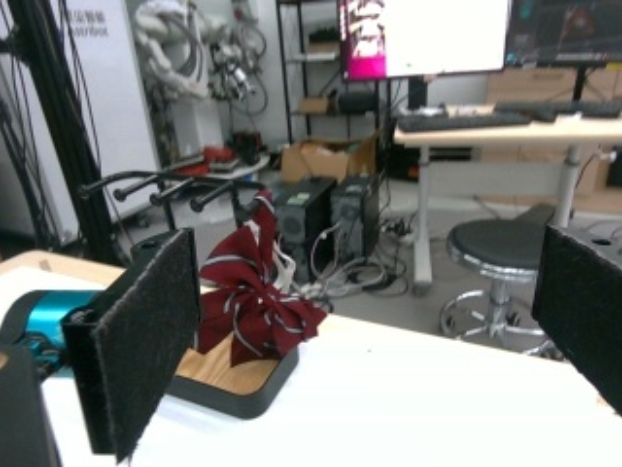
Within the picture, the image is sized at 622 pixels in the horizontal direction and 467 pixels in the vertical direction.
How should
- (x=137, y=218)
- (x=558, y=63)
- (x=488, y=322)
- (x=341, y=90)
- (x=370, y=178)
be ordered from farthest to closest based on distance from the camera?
(x=341, y=90) → (x=137, y=218) → (x=370, y=178) → (x=558, y=63) → (x=488, y=322)

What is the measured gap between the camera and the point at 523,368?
1.334ft

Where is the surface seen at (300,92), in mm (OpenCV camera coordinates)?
(-86, -1166, 3495)

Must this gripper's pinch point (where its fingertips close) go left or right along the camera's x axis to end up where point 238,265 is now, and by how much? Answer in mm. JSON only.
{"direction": "left", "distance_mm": 72}

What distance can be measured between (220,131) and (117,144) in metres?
1.087

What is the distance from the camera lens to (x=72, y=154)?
1396 mm

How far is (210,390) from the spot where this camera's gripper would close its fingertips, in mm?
313

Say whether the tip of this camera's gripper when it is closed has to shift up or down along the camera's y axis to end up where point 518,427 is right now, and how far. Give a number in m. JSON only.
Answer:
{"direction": "down", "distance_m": 0.155}

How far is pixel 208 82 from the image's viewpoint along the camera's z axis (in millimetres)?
3015

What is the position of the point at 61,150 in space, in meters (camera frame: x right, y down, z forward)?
(-0.823, -0.273, 1.408)

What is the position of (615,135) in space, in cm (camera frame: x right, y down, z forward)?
(90.7, -29.3, 122.6)

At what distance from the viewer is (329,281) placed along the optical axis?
1.828 metres

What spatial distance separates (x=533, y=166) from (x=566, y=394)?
1624mm

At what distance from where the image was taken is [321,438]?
35.2 centimetres

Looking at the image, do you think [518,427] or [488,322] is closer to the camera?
[518,427]

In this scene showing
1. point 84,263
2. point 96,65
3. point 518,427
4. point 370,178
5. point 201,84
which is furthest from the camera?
point 201,84

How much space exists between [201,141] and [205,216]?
797mm

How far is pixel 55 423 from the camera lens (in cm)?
39.0

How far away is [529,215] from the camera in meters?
2.193

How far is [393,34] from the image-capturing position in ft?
5.194

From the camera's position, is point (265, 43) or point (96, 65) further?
point (265, 43)

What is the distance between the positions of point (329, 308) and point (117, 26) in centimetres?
186.3

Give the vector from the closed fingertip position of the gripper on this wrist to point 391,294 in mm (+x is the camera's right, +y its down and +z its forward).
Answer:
(318, 243, 1604)

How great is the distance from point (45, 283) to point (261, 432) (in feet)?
1.510

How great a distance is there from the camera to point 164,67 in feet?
9.103

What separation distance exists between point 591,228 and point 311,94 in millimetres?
2264
